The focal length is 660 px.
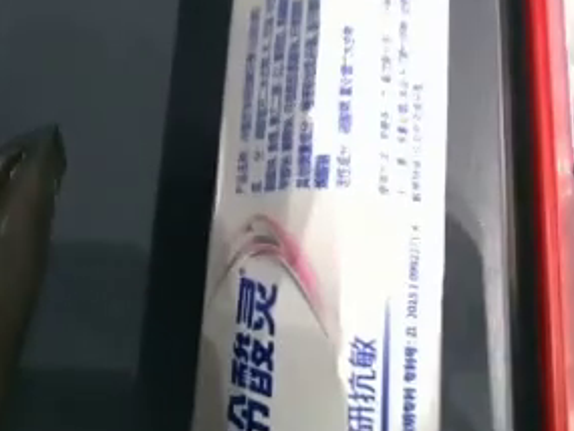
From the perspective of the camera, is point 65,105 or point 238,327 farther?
point 65,105

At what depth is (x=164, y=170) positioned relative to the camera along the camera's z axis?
0.541ft

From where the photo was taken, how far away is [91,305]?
15.9 centimetres

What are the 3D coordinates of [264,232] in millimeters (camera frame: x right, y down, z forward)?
(-3, 2, 97)

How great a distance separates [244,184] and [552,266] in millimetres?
96

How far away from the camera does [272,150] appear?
9.9 centimetres

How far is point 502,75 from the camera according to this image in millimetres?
171

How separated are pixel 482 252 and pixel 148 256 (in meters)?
0.081

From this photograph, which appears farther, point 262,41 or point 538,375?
point 538,375

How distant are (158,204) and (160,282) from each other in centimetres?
1.9

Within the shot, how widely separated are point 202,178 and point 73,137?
3.6 centimetres

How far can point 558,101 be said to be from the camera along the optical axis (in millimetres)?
170

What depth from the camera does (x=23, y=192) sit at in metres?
0.106

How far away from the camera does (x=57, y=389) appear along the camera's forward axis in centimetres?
15.5

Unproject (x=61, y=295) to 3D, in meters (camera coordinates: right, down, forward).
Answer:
(-0.055, 0.019, 0.160)

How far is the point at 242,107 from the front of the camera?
0.106 meters

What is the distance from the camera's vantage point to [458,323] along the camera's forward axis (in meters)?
0.156

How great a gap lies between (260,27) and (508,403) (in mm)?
105

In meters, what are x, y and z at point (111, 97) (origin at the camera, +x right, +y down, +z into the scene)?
(-0.046, -0.031, 0.169)

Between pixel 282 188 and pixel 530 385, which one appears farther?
pixel 530 385
